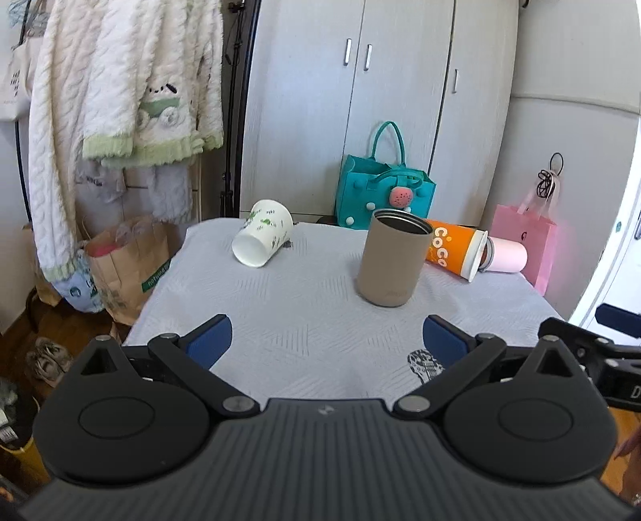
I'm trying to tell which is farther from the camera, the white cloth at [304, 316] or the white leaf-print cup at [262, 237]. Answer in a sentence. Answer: It's the white leaf-print cup.
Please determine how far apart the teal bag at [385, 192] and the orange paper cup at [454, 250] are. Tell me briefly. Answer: Approximately 47.2 centimeters.
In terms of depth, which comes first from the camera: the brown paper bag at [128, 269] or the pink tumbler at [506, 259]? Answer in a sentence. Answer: The pink tumbler is nearer.
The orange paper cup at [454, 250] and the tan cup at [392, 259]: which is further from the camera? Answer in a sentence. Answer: My answer is the orange paper cup.
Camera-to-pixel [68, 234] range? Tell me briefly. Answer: 59.7 centimeters, roughly.
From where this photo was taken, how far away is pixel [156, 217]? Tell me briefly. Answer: Maybe 93.1 centimeters.
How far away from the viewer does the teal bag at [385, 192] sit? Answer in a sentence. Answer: I'd say 87.0 centimeters.
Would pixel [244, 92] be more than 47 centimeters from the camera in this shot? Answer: Yes.
